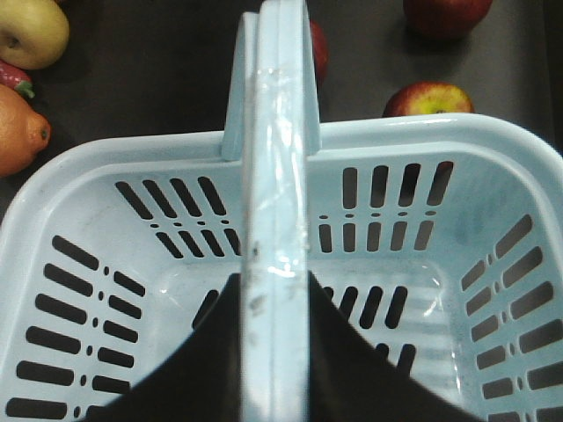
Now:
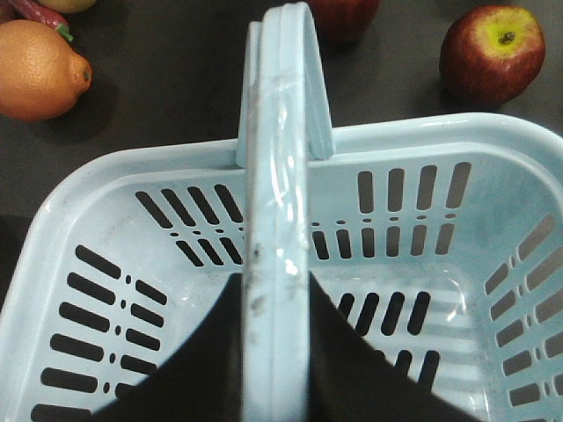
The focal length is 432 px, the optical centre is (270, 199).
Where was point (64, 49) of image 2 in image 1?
[22, 110]
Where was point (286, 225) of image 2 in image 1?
moved
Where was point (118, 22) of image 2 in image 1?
[81, 78]
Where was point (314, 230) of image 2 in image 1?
hidden
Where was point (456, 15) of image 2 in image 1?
[402, 81]
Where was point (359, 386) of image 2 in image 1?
on the gripper
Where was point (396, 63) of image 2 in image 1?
hidden
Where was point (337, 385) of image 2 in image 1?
on the gripper
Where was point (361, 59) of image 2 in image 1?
hidden
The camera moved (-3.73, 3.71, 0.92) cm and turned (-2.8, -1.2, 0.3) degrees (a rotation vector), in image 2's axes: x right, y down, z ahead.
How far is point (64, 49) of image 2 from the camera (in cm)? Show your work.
Match in image 1: (22, 110)
Lens distortion: small
Corrected for the turn = (22, 110) rotated by (2.8, 1.2, -0.3) degrees = (31, 90)
Shift in y = 90 - 49 = 41 px
Pixels from centre = 90 - 199 = -109 px
Depth = (focal length * move down - pixels from centre * move ahead) / shift = (432 * 3.71 - (-109) * 0.92) / 41 = (1602.72 - (-100.28)) / 41 = 1703 / 41 = 41.5 cm
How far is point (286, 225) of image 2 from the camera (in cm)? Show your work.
Match in image 1: it moved, so can't triangulate
Depth by eye: about 9.5 cm
